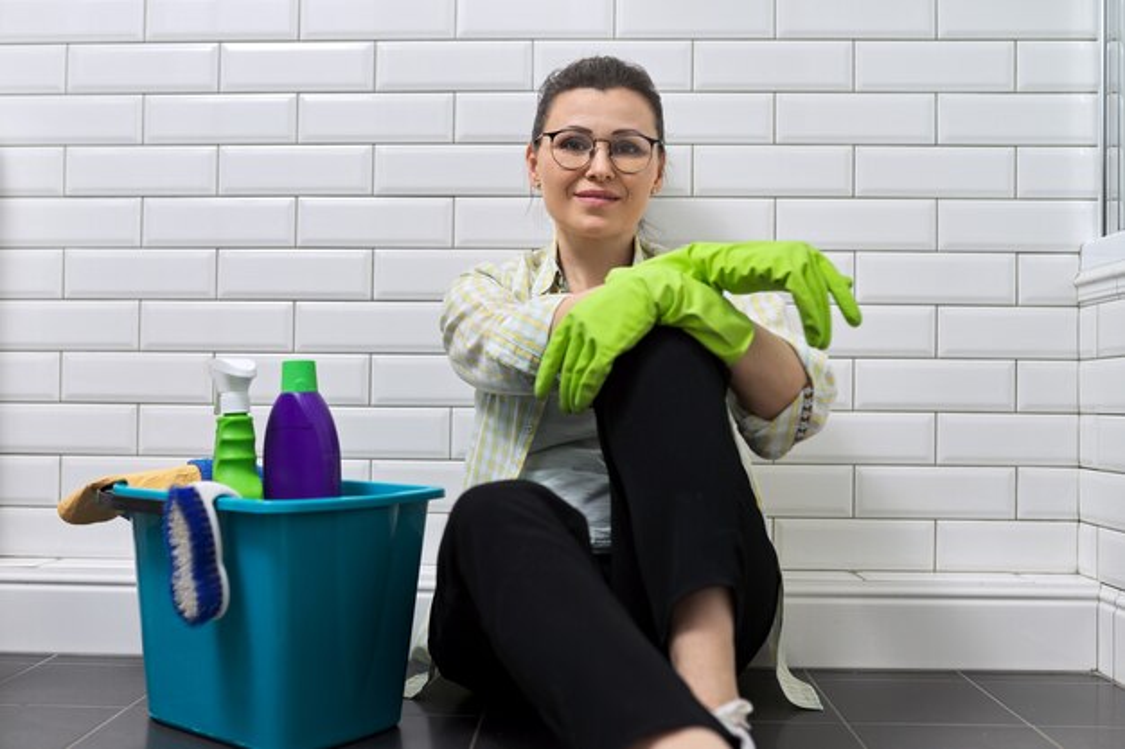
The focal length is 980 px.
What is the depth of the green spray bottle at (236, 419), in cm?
118.4
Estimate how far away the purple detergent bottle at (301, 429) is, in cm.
115.2
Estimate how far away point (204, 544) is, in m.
1.084
